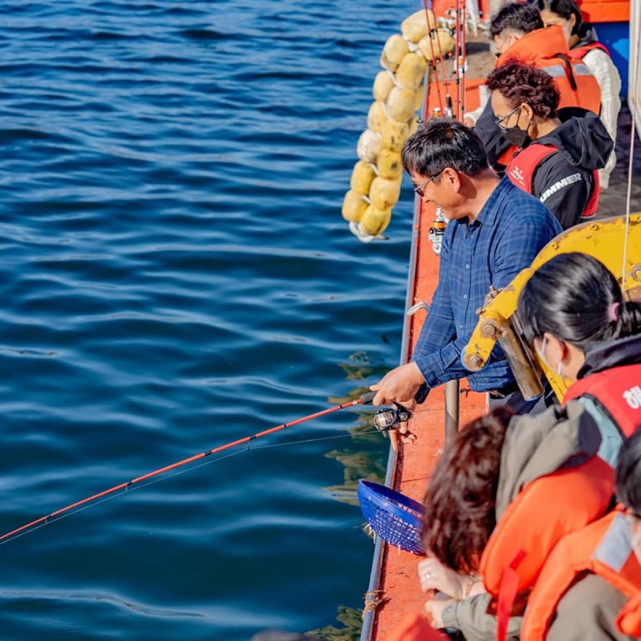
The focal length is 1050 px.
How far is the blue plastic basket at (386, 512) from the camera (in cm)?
379.5
